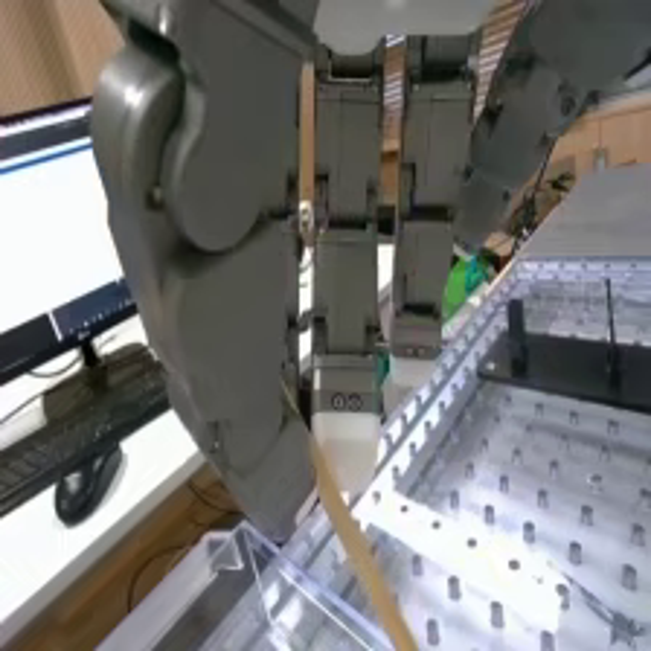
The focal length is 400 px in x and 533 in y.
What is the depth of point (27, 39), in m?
1.969
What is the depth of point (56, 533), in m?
0.476
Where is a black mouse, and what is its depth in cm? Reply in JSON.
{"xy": [79, 492], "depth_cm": 48.3}
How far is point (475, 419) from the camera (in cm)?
33.9
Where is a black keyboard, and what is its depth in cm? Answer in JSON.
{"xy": [97, 408], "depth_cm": 67.9}
